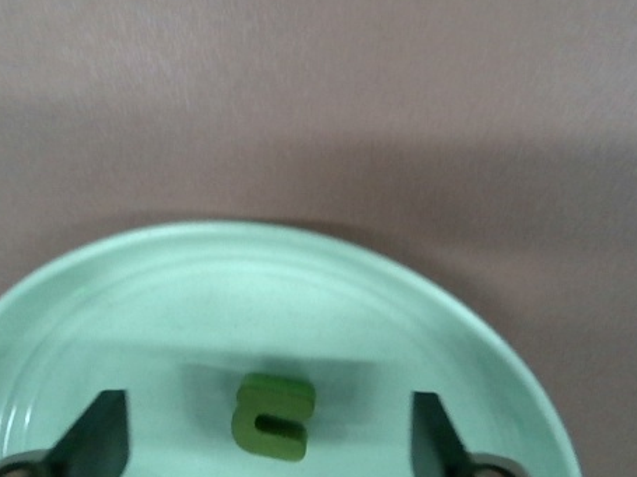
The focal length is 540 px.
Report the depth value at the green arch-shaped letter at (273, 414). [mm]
166 mm
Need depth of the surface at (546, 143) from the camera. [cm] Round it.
16 cm
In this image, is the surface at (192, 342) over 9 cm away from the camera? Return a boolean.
true
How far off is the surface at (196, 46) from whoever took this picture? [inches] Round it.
6 in
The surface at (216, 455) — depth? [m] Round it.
0.18 m
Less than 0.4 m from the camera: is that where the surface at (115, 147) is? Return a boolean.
true
